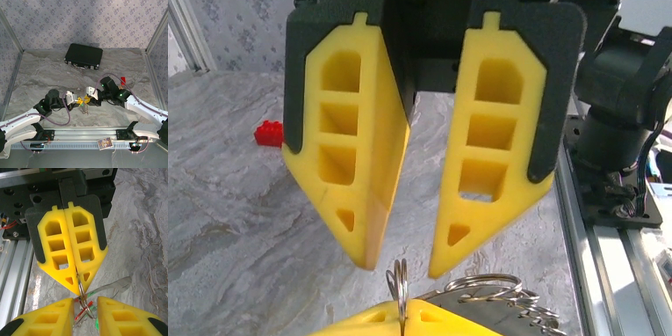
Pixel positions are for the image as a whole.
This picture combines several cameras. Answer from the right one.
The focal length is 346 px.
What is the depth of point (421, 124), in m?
0.494
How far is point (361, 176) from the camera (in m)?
0.089
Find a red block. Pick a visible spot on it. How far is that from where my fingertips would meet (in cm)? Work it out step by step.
Where the fingertips would meet: pixel (400, 321), depth: about 9.3 cm
Red block: pixel (269, 134), depth: about 46.8 cm
Forward = object depth - fingertip depth = 46.8 - 9.3 = 37.5 cm
Right of the fingertips: about -17.3 cm
Down from the fingertips: about -11.3 cm
Total distance = sqrt(forward^2 + right^2 + down^2) = sqrt(37.5^2 + (-17.3)^2 + (-11.3)^2) = 42.8 cm
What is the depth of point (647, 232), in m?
0.324
